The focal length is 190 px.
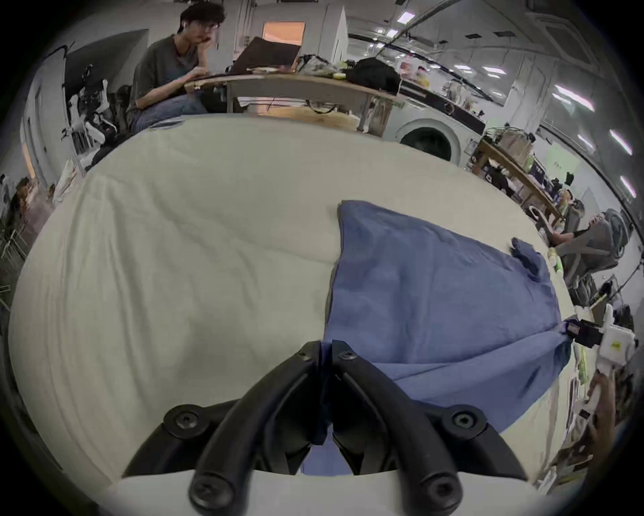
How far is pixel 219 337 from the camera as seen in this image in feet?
0.448

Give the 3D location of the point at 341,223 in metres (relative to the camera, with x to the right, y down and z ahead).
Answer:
(0.023, -0.042, 0.224)

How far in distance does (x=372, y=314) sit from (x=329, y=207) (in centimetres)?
14.8

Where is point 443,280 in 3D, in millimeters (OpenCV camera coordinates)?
(143, 25, 195)

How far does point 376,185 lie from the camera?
0.972 feet

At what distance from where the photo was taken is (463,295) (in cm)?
18.9

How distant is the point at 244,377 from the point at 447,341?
7.55 inches

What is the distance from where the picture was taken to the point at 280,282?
174 mm

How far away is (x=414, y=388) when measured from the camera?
0.418 ft

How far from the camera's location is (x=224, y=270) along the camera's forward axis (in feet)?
0.557

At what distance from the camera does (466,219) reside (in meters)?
0.297

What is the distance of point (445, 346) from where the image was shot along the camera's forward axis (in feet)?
0.501

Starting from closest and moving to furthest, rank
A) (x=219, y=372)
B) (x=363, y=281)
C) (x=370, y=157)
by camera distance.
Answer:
(x=219, y=372)
(x=363, y=281)
(x=370, y=157)

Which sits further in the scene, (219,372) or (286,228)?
(286,228)

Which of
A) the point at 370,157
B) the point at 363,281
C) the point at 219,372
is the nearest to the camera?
the point at 219,372

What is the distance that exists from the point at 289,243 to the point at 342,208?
0.289 feet

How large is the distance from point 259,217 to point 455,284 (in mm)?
250

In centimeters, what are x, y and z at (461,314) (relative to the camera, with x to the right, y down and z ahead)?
(15.9, 6.4, 17.4)

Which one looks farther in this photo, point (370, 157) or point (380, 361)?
point (370, 157)

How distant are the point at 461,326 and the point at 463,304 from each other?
0.095 ft

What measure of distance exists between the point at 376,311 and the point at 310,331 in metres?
0.062

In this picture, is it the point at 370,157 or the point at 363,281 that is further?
the point at 370,157

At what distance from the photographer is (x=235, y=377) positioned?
12.2 centimetres
